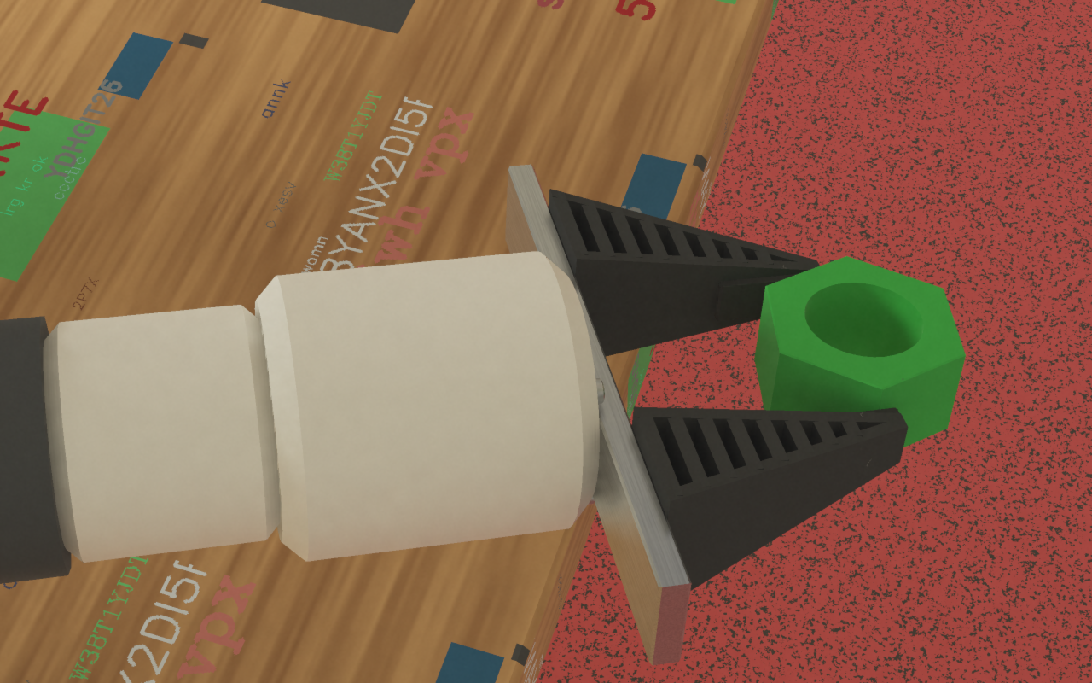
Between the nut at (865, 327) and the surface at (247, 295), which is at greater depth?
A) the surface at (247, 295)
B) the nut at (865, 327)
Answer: A
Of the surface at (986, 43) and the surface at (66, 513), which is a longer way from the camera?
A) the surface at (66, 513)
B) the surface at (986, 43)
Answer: B
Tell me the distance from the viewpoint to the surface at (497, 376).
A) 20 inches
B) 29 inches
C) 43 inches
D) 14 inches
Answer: D
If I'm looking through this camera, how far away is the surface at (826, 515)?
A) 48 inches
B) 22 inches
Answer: A
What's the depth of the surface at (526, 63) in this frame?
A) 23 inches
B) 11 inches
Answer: A
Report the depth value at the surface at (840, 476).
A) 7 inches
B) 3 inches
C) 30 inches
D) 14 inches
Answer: D
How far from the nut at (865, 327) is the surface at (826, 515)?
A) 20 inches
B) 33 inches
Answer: B
